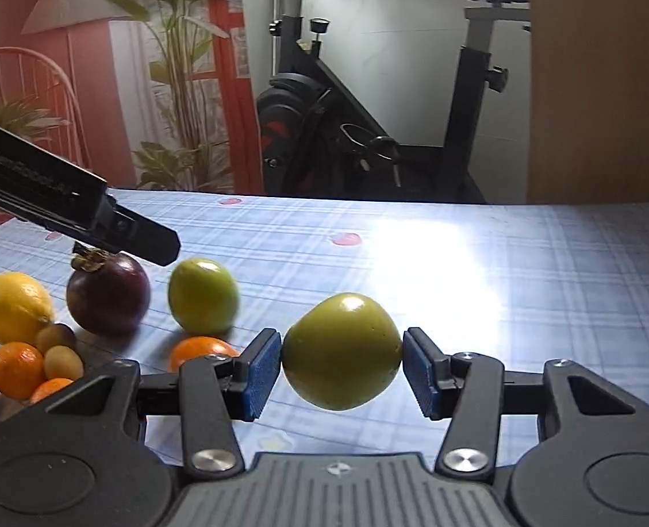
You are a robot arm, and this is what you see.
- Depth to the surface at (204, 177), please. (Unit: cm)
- 110.9 centimeters
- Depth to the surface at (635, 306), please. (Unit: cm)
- 23.6 centimeters
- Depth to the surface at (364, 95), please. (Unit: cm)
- 132.9 centimeters
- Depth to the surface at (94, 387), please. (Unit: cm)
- 7.6 centimeters
